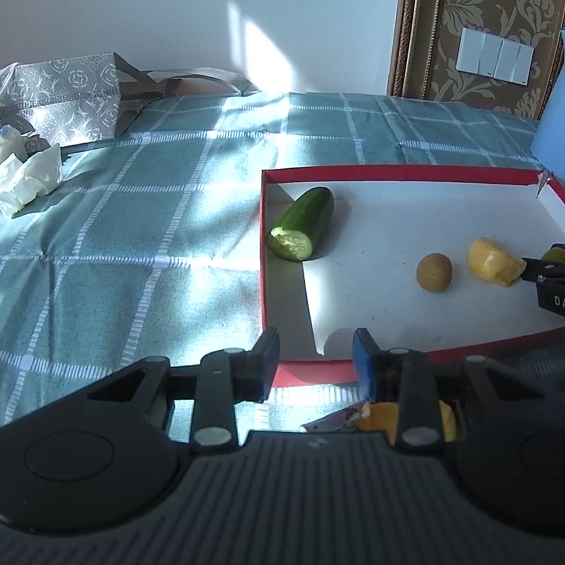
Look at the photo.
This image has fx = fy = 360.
<question>With x growing to the right, is centre_x minus the red-rimmed white tray seen at (424, 172)'s x greater than zero?
[1] yes [2] no</question>
<answer>2</answer>
<question>Which side of the frame, right or left, holds the red-rimmed white tray seen at (424, 172)?
[1] left [2] right</question>
<answer>2</answer>
<question>Turn this picture through a full turn: is the patterned bag seen at (67, 95) then on the left or right of it?
[1] right [2] left</question>
<answer>2</answer>
